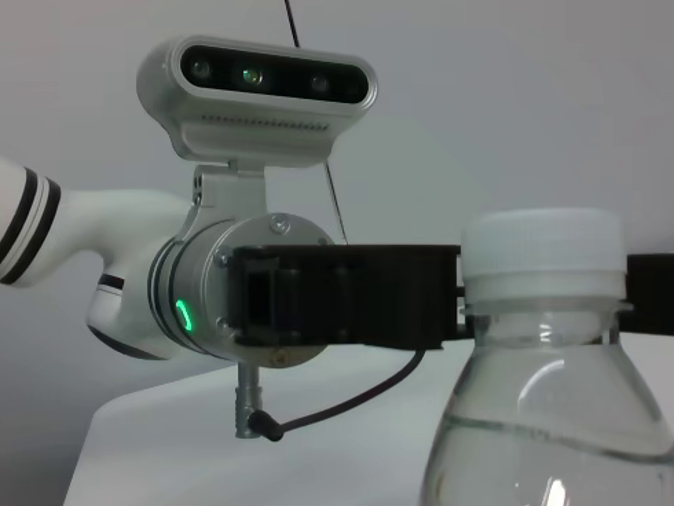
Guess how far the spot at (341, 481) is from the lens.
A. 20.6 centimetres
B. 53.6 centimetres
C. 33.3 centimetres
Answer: B. 53.6 centimetres
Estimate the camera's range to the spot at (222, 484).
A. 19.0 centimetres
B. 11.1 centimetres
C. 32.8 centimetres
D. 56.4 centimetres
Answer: D. 56.4 centimetres
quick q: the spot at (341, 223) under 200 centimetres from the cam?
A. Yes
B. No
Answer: A. Yes
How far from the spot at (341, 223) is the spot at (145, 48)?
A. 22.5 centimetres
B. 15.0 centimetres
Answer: A. 22.5 centimetres
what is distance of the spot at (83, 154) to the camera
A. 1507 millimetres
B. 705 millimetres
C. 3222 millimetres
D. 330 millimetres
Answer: B. 705 millimetres
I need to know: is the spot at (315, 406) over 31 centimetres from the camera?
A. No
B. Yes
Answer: B. Yes
